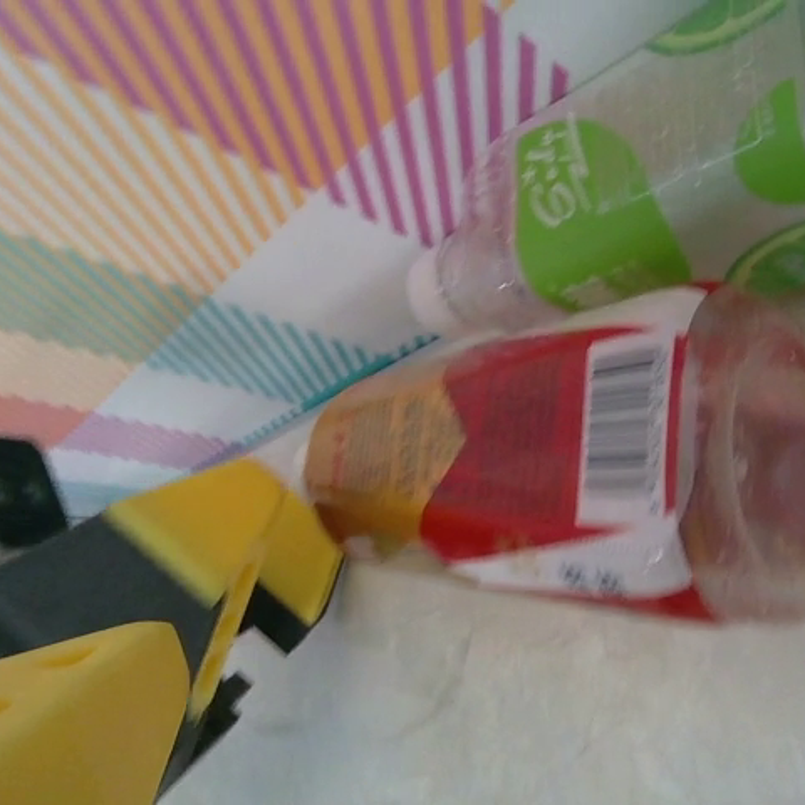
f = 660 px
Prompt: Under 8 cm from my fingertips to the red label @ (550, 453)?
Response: Yes

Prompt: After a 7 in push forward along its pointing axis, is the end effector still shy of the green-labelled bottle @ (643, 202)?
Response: No

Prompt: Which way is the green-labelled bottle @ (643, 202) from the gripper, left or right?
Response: Right

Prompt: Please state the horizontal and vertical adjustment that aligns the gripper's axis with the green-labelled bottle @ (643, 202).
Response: Right by 2.8 cm, up by 4.9 cm

